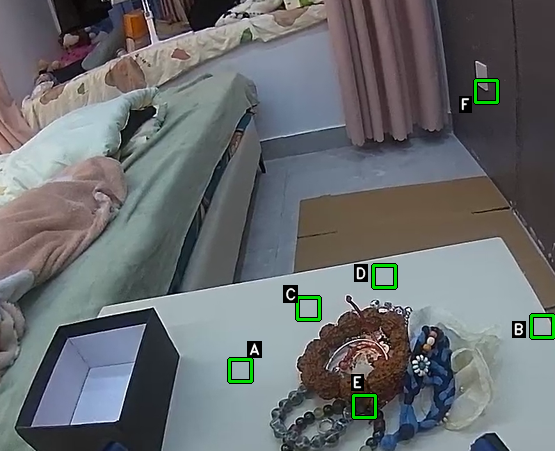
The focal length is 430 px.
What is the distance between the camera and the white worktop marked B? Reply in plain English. The distance between the lens and the white worktop marked B is 286 millimeters.
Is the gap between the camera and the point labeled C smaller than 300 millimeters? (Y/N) N
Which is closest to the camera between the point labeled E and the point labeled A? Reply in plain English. In the comparison between the point labeled E and the point labeled A, the closer to the camera is the point labeled E.
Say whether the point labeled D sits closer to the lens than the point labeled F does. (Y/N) Y
